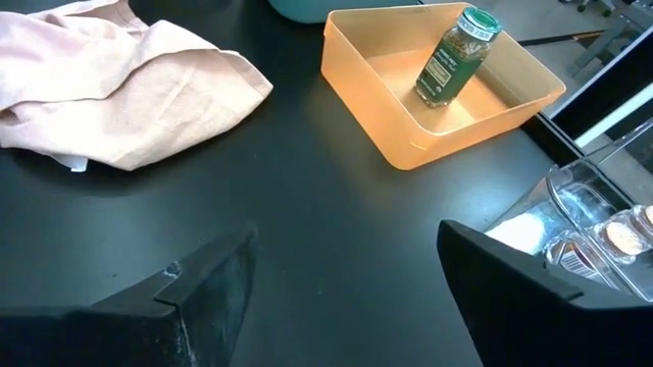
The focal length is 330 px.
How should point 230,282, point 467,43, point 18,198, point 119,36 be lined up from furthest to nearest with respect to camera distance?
point 467,43, point 119,36, point 18,198, point 230,282

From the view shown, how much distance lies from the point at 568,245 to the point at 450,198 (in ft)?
0.368

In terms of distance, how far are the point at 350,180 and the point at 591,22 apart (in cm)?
417.5

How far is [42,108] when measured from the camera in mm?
243

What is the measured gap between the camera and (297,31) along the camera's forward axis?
17.31 inches

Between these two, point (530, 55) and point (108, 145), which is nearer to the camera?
point (108, 145)

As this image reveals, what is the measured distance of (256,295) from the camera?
0.241 metres

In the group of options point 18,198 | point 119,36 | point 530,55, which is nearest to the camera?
point 18,198

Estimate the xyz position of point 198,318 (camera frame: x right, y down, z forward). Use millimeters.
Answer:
(-25, 27, 65)

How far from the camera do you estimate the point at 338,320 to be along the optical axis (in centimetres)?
24.6

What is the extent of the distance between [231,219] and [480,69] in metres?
0.420

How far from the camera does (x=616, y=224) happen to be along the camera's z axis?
0.938ft

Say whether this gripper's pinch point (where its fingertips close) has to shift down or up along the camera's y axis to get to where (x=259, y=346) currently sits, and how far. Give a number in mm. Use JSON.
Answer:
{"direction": "down", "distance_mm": 92}

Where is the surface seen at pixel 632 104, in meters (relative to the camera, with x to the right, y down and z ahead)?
(1.001, -0.253, 1.064)

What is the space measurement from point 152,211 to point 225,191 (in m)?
0.058

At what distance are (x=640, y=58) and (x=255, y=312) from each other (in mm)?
1379

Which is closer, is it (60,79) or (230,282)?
(230,282)

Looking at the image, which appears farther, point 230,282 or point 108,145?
point 108,145

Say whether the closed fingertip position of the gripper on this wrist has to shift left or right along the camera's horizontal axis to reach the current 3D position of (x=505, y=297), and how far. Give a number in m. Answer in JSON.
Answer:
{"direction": "right", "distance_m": 0.031}

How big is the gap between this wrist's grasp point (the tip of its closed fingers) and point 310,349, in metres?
0.157

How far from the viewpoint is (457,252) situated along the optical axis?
0.309ft

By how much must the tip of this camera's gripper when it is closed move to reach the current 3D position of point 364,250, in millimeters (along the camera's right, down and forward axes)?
(25, 39, 175)

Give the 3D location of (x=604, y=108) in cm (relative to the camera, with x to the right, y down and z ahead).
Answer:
(96.6, -25.4, 112.7)

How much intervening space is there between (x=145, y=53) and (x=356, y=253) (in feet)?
0.751

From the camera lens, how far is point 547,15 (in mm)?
3044

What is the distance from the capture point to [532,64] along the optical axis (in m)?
0.424

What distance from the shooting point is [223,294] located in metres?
0.077
